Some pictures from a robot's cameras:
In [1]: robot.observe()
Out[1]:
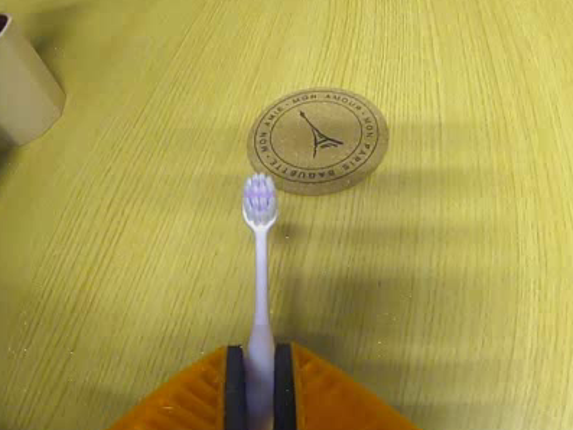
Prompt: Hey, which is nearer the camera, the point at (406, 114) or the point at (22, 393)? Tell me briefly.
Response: The point at (22, 393) is closer.

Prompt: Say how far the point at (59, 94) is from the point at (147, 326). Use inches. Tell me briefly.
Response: Close to 9.5 inches.

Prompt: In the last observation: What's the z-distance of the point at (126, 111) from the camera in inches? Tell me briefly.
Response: Looks like 13.2 inches.

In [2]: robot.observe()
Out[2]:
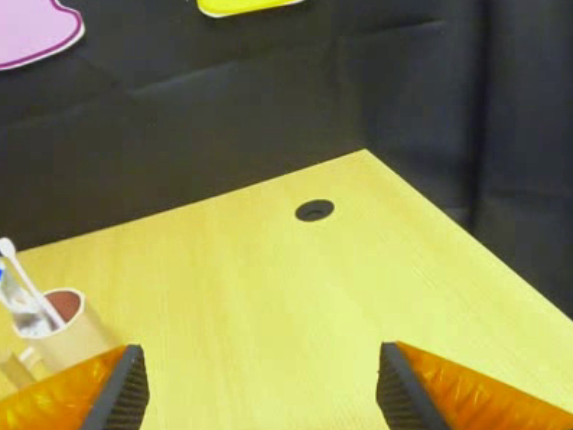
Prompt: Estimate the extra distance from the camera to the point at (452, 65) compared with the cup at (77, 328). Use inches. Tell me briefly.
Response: My estimate is 9.5 inches.

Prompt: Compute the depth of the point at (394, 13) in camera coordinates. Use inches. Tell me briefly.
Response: Roughly 23.5 inches from the viewpoint.

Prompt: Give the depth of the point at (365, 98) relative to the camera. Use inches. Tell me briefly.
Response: Maybe 26.8 inches.

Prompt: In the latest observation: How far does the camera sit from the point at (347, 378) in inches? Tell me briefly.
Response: About 14.6 inches.

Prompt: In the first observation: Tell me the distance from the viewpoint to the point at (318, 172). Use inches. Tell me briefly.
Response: About 11.0 inches from the camera.

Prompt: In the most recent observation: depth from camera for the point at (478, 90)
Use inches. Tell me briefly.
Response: The depth is 24.8 inches.

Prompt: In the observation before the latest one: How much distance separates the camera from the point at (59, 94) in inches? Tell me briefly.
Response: That's 13.7 inches.

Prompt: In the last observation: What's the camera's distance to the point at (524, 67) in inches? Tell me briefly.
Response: It's 21.7 inches away.

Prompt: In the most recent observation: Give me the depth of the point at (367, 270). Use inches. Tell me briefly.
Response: Estimated at 19.4 inches.

